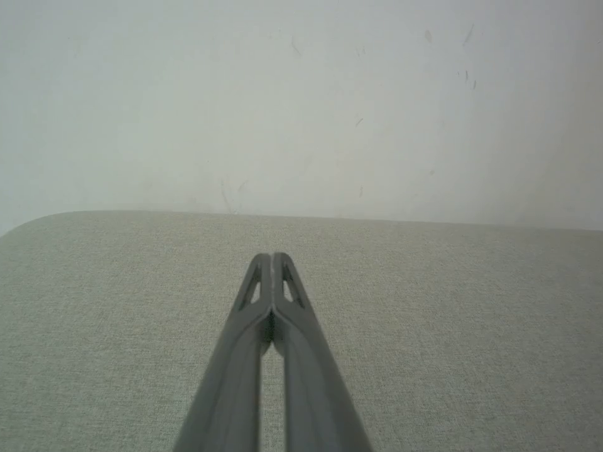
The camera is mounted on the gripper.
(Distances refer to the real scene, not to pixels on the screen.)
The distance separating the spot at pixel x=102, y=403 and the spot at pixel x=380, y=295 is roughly 238mm.
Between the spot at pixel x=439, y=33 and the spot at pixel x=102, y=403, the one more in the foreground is the spot at pixel x=102, y=403.
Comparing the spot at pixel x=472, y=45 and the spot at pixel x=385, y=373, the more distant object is the spot at pixel x=472, y=45.
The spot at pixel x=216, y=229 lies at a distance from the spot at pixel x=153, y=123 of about 255mm.
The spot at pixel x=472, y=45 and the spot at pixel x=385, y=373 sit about 510mm from each other.
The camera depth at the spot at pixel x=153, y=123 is 518mm.
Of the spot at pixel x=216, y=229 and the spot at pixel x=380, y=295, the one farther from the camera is the spot at pixel x=216, y=229.
